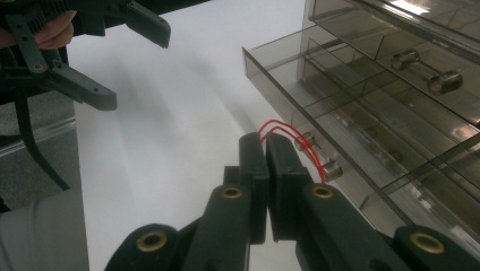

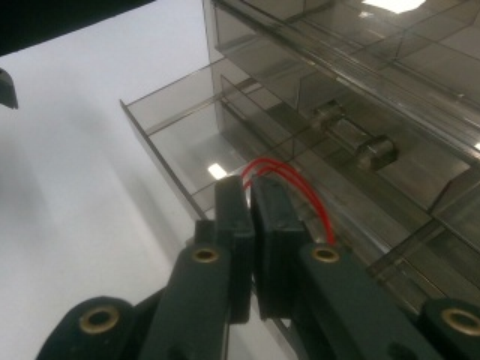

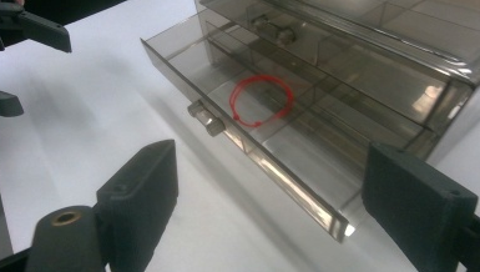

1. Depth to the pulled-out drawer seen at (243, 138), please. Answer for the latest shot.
Around 16.4 cm.
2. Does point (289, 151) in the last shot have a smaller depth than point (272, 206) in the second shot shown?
Nope.
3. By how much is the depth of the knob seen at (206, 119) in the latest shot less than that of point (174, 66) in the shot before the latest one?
13.8 cm.
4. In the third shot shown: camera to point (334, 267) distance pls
Around 16.8 cm.
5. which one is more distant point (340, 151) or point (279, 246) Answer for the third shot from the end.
Point (279, 246).
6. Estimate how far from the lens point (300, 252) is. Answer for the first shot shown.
Around 7.3 cm.
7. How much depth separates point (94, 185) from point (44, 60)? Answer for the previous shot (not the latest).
Around 11.8 cm.
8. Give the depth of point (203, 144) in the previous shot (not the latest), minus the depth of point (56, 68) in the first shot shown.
9.2 cm.
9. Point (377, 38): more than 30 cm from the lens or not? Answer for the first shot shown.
Nope.
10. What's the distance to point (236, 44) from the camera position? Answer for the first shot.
Around 33.9 cm.
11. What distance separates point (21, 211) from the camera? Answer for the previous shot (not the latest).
Around 22.1 cm.
